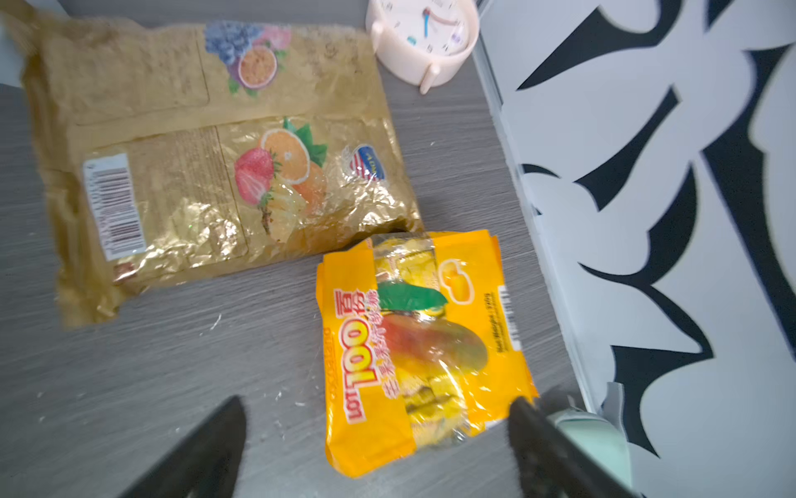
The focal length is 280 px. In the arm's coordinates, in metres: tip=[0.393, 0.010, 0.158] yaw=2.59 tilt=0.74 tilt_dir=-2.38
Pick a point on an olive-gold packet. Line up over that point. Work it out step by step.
Olive-gold packet: pixel (206, 150)
Spot straight below the gripper: (346, 369)
Gap right in the image ≈ -0.096 m
Gap up in the image ≈ 0.132 m
Image right, in the arm's axes = (cos(yaw), sin(yaw)) = (cos(2.59), sin(2.59)) = (-0.852, 0.524)
Image up, in the arm's axes = (-sin(yaw), cos(yaw)) = (-0.524, -0.852)
Move = gap right × image right + gap up × image up = -0.096 × (-0.852, 0.524) + 0.132 × (-0.524, -0.852) = (0.013, -0.163) m
New position = tip + move = (0.393, 0.010) + (0.013, -0.163) = (0.406, -0.153) m
Distance to move = √(0.013² + (-0.163)²) = 0.164 m
Lined up to begin with (within 0.02 m)? 0.164 ≥ 0.02, so no
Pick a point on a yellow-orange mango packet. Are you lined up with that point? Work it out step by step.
Yellow-orange mango packet: pixel (422, 345)
Spot straight below the gripper: (346, 369)
Gap right in the image ≈ 0.056 m
Gap up in the image ≈ 0.013 m
Image right, in the arm's axes = (cos(yaw), sin(yaw)) = (cos(2.59), sin(2.59)) = (-0.852, 0.524)
Image up, in the arm's axes = (-sin(yaw), cos(yaw)) = (-0.524, -0.852)
Move = gap right × image right + gap up × image up = 0.056 × (-0.852, 0.524) + 0.013 × (-0.524, -0.852) = (-0.055, 0.018) m
New position = tip + move = (0.393, 0.010) + (-0.055, 0.018) = (0.338, 0.028) m
Distance to move = √((-0.055)² + 0.018²) = 0.058 m
Lined up (within 0.02 m)? 0.058 ≥ 0.02, so no
